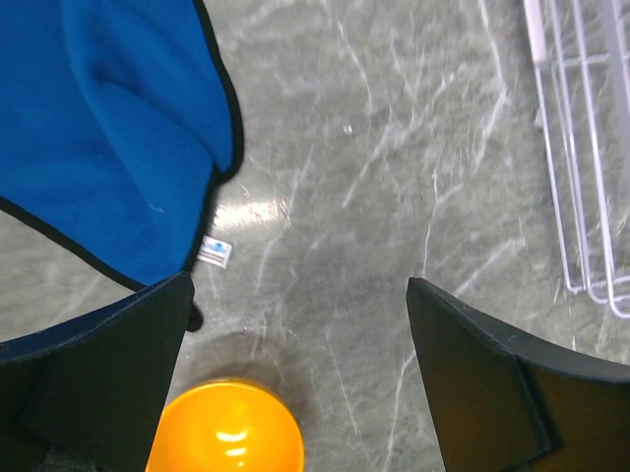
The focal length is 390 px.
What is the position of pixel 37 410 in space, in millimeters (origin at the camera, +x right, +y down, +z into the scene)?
(-49, 30, 67)

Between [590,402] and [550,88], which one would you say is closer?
[590,402]

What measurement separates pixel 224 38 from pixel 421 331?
298 millimetres

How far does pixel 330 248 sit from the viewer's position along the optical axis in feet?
1.085

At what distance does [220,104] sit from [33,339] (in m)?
0.265

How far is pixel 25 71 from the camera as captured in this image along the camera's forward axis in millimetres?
302

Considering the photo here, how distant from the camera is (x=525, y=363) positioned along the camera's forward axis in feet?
0.225

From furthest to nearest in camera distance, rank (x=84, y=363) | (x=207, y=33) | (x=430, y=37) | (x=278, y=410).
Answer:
(x=430, y=37), (x=207, y=33), (x=278, y=410), (x=84, y=363)

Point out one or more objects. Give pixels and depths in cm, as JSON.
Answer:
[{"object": "orange bowl", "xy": [231, 428], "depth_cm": 30.6}, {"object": "blue cloth", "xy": [108, 138], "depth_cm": 28.0}]

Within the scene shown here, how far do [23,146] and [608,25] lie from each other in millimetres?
422

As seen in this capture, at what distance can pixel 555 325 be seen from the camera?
0.350m

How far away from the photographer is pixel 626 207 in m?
0.355

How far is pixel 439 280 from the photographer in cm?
34.0

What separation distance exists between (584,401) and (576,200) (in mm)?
329

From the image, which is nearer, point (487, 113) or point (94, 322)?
point (94, 322)

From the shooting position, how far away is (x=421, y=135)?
1.105 feet

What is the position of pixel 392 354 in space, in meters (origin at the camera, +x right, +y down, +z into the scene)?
(0.069, 0.102, 0.337)

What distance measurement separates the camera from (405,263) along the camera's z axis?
0.337 m
